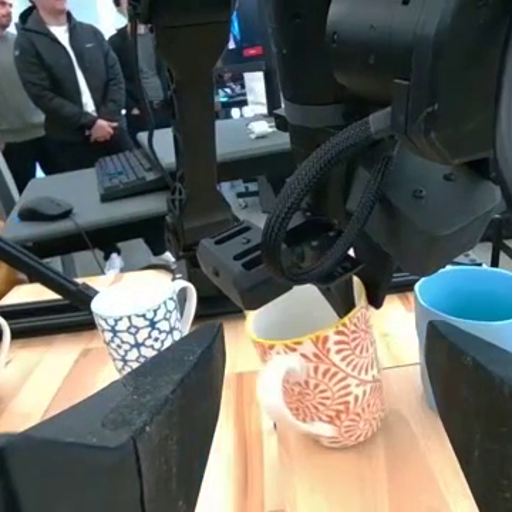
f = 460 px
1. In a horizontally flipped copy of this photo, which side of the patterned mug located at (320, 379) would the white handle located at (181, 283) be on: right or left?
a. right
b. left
a
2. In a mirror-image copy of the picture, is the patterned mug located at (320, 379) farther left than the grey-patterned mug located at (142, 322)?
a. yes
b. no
a
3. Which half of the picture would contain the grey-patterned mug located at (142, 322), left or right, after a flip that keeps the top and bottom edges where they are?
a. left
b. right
b
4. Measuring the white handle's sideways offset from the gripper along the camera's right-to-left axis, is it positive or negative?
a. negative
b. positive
b
